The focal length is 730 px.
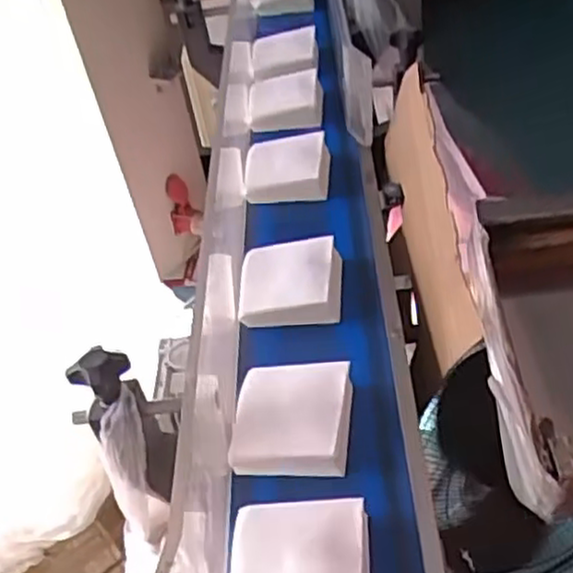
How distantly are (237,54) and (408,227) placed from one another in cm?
44.1

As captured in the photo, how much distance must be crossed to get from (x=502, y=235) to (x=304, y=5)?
92.0 cm

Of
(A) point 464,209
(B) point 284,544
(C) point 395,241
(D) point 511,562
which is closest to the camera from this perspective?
(B) point 284,544

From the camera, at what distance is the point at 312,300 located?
0.70 m

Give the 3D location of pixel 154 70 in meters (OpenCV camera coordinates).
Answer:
(-0.330, -0.538, 1.966)

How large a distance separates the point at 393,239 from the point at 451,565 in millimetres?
693

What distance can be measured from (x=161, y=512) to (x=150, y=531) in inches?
1.06

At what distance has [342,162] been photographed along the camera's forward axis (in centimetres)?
96.3

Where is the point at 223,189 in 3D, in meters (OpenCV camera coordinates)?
(-0.073, -0.113, 0.903)

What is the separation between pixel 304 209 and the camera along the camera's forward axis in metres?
0.90

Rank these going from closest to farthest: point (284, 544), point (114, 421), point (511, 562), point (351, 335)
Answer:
1. point (284, 544)
2. point (114, 421)
3. point (351, 335)
4. point (511, 562)

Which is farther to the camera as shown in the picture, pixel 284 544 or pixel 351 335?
pixel 351 335

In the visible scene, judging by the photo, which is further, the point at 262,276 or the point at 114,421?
the point at 262,276

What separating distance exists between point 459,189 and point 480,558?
28.10 inches

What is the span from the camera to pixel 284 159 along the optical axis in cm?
91.9

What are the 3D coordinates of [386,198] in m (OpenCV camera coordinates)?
(0.117, -0.100, 0.868)

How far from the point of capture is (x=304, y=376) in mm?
621

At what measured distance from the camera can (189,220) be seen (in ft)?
6.99

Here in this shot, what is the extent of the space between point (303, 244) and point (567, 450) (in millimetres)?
378

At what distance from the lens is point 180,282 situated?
2.29 metres

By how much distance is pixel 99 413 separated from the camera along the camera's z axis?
22.39 inches

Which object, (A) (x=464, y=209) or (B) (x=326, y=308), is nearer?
(B) (x=326, y=308)

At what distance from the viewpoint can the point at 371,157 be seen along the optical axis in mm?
973
